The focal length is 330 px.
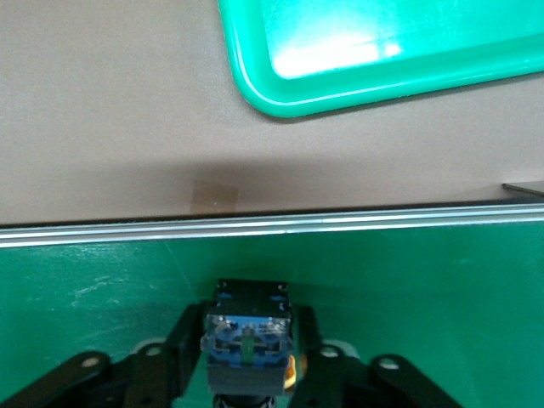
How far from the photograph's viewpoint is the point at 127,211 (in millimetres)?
219

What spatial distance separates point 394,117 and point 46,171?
226 millimetres

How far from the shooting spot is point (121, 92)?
0.659 feet

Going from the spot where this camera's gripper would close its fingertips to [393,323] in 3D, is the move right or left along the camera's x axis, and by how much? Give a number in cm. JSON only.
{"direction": "right", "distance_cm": 6.8}

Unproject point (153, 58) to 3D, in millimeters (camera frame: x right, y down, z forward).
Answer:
(-72, -88, 196)

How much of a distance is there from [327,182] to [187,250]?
0.338 ft

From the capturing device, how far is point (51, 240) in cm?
15.2

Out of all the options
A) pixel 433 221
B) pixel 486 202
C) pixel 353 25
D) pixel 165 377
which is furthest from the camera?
pixel 486 202

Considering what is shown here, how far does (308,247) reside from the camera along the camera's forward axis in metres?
0.15

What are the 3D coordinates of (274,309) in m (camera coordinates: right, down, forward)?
(0.000, 0.042, 0.132)

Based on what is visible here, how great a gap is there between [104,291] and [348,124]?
16.3 cm

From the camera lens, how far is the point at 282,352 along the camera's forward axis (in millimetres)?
128

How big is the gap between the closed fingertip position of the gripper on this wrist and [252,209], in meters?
0.08

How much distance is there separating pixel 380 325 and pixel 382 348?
13 millimetres

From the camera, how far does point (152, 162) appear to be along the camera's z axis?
0.692 feet

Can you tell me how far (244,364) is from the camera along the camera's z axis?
0.422 feet

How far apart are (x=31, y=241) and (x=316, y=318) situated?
0.14 metres

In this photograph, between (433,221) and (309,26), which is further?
(309,26)

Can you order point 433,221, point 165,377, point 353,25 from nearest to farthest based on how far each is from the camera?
point 165,377
point 433,221
point 353,25

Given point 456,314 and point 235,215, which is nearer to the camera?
point 456,314

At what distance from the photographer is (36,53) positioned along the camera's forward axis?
196 mm

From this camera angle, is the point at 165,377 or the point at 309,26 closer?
the point at 165,377

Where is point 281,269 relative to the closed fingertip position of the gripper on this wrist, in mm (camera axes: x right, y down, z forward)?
(14, -30, -12)

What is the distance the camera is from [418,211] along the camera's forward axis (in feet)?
0.54

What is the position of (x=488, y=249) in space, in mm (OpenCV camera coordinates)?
(98, 20, 149)

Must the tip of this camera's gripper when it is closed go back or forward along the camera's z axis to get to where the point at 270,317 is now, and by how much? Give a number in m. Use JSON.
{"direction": "back", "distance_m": 0.037}

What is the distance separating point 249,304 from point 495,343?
0.407ft
